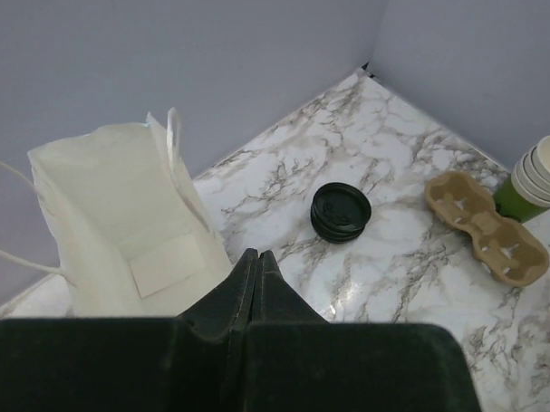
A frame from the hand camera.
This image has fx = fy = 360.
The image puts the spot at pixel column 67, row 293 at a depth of 51.8 cm.
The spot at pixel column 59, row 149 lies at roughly 33.0 cm from the camera.
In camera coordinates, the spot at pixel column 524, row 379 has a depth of 49.0 cm.
